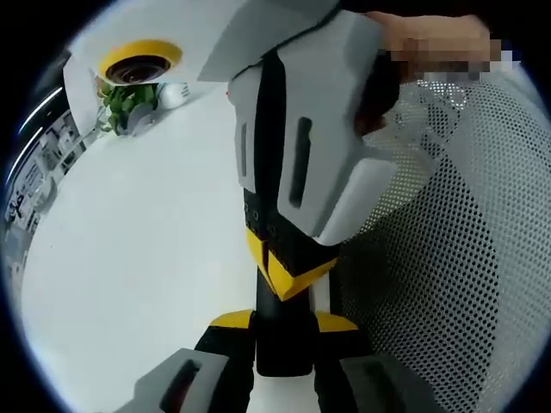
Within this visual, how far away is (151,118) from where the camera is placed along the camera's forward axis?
37.3 centimetres

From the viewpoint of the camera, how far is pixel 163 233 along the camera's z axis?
6.52 inches

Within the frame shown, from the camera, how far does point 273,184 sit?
0.266 feet

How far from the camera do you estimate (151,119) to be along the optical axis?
1.226 feet

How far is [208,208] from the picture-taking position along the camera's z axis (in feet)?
0.608

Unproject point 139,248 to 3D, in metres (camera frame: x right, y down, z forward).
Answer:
(-0.164, 0.030, 0.154)

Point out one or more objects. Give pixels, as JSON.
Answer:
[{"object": "potted green plant", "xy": [127, 96]}]

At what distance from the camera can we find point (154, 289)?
0.130 m

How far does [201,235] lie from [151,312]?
0.094 metres

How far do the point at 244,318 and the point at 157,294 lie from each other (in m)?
0.101

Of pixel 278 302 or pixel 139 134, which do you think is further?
pixel 139 134

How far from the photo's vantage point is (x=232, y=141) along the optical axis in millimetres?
268

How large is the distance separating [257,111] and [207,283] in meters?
0.134

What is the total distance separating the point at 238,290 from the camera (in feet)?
0.445

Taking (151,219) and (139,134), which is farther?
(139,134)

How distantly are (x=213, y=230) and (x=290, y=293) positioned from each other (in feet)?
0.371

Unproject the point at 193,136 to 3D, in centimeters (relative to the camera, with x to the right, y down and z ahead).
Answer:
(-17.9, -16.5, 29.3)

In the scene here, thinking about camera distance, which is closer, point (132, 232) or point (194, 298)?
point (194, 298)
